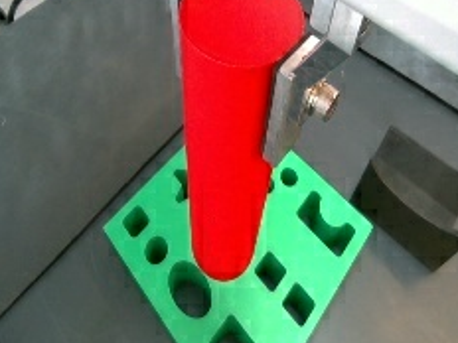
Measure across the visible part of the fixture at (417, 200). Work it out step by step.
Actual size ≈ 10.6 cm
Endpoints: (393, 235), (443, 165)
Apparent size = √((443 - 393)² + (235 - 165)²) = 86 px
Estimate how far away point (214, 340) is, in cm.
32.3
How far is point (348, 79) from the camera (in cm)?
54.6
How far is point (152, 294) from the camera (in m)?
0.331
